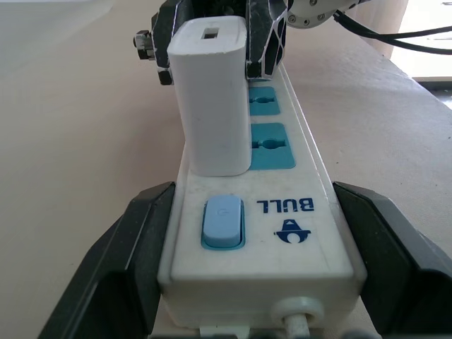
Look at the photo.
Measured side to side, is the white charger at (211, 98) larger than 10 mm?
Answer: Yes
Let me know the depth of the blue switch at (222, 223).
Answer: 80 mm
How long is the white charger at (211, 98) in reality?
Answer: 57 mm
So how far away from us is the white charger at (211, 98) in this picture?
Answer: 84 mm
